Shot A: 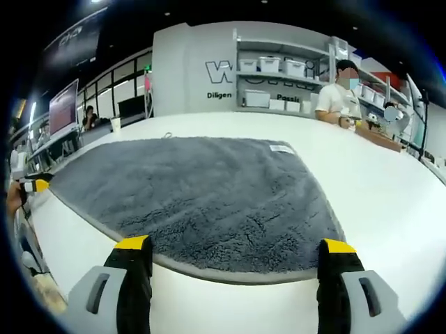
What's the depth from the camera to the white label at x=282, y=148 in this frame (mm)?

about 322 mm

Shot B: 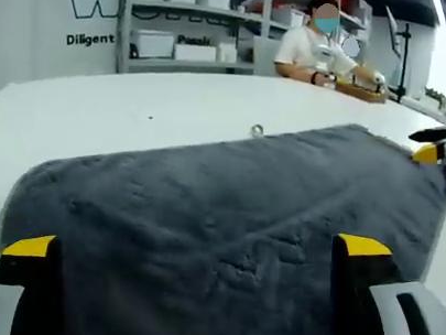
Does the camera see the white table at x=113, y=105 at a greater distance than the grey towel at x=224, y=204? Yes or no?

yes

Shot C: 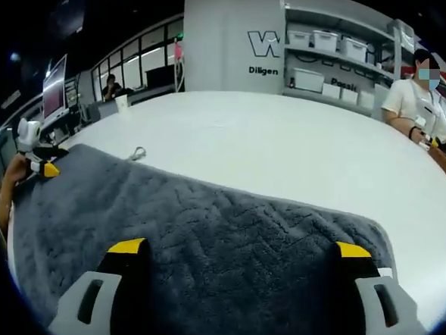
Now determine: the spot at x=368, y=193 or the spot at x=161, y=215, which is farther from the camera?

the spot at x=368, y=193

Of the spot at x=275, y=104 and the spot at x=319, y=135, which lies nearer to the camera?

the spot at x=319, y=135

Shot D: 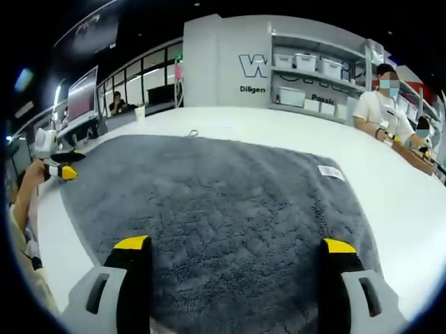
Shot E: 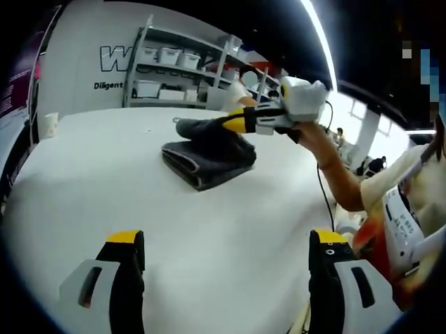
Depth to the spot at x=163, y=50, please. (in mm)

about 1501 mm

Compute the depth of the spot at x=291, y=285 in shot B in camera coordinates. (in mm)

about 151 mm

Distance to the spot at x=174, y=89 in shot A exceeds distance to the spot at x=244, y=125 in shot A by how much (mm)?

about 1730 mm

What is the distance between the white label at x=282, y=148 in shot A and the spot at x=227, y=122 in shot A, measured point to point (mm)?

about 405 mm

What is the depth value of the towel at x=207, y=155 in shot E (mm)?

about 307 mm

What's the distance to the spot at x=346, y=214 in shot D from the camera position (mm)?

about 129 mm

